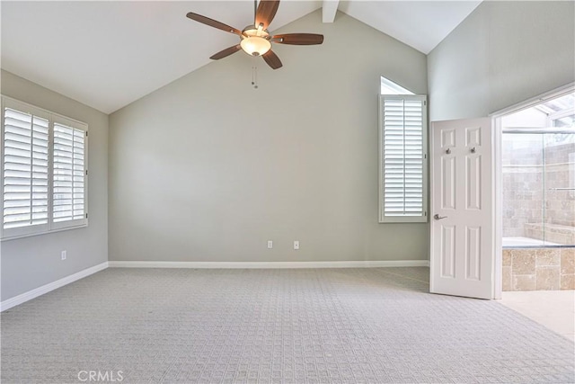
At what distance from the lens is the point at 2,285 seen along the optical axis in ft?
9.91

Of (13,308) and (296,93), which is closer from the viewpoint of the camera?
(13,308)

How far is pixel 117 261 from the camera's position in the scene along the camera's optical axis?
4711mm

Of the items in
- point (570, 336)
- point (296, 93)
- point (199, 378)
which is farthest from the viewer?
point (296, 93)

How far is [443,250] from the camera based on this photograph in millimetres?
3533

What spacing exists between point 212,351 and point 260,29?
9.68 feet

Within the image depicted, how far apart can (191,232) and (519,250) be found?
15.5 feet

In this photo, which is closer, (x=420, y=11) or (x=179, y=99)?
(x=420, y=11)

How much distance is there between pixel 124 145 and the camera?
4691mm

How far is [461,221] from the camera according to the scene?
344 centimetres

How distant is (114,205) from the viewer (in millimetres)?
4711

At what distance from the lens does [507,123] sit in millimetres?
4109

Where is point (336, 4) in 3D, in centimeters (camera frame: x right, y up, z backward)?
(74, 285, -422)

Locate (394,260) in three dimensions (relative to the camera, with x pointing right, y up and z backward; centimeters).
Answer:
(181, -115, -468)

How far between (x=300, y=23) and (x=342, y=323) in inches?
180

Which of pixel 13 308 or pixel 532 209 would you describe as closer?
pixel 13 308

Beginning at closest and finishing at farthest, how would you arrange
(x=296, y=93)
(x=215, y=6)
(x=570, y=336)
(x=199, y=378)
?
(x=199, y=378), (x=570, y=336), (x=215, y=6), (x=296, y=93)

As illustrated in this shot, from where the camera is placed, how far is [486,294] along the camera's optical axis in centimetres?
332

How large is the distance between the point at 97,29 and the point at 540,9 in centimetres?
455

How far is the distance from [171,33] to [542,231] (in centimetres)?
601

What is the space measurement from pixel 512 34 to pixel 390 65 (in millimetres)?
1919

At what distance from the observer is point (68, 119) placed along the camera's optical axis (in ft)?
12.6

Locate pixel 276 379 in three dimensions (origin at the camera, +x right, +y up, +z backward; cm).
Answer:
(-8, -131, -194)
